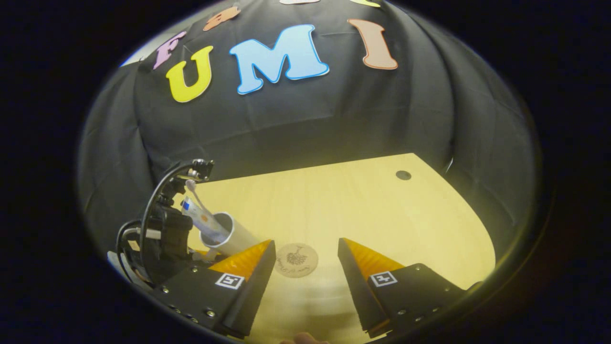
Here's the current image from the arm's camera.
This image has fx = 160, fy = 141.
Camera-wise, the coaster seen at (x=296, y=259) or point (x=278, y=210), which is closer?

coaster seen at (x=296, y=259)

